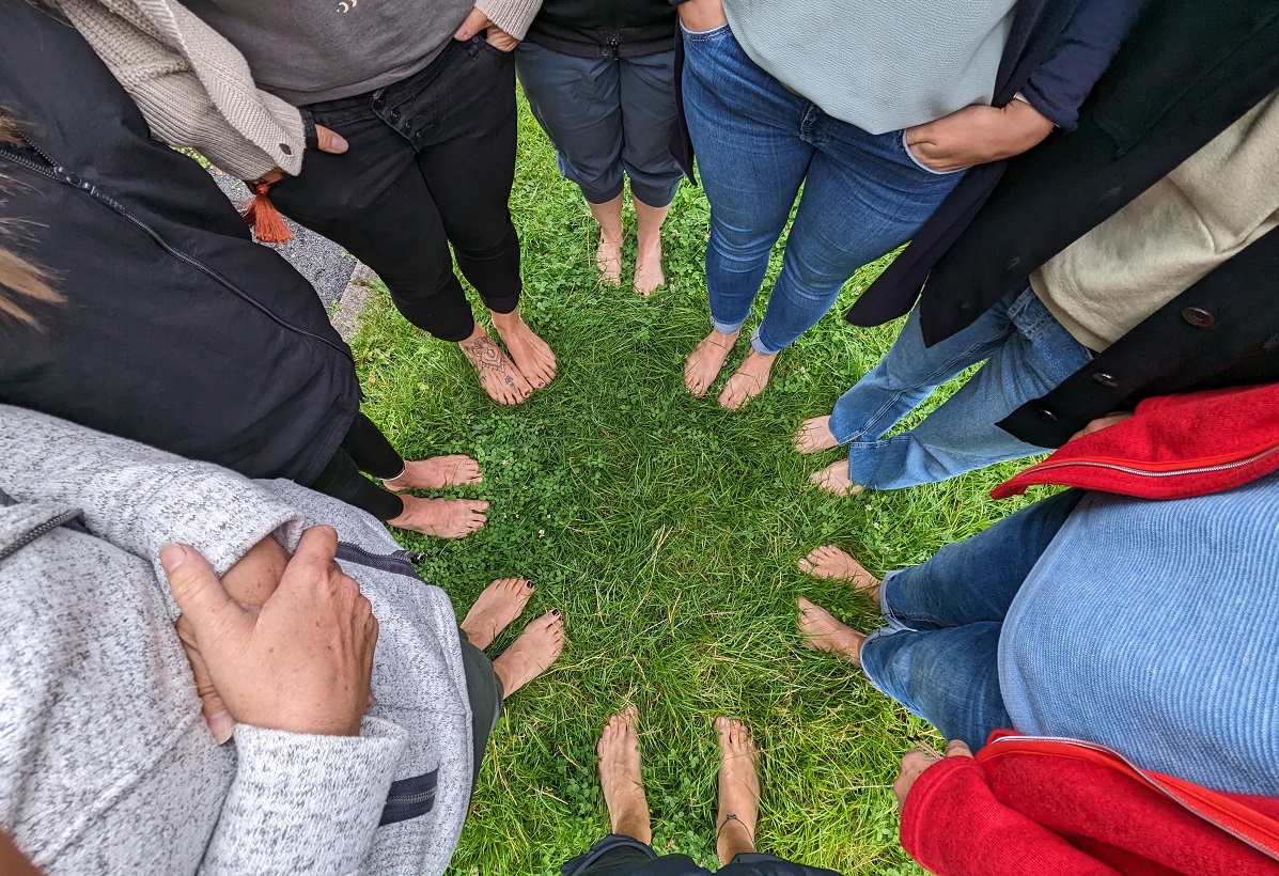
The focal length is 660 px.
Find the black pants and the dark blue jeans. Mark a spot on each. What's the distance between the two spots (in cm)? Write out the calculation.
Black pants: pixel (422, 184), depth: about 112.1 cm
Dark blue jeans: pixel (770, 181), depth: about 109.1 cm
Difference across the image: about 58.6 cm
Depth difference = 112.1 - 109.1 = 3.0 cm
Total distance = sqrt(difference across the image^2 + depth difference^2) = sqrt(58.6^2 + 3.0^2) = 58.7 cm
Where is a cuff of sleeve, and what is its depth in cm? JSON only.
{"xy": [925, 800], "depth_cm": 79.4}
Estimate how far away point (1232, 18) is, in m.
0.634
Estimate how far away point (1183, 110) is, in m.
0.679
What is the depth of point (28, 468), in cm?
64.0
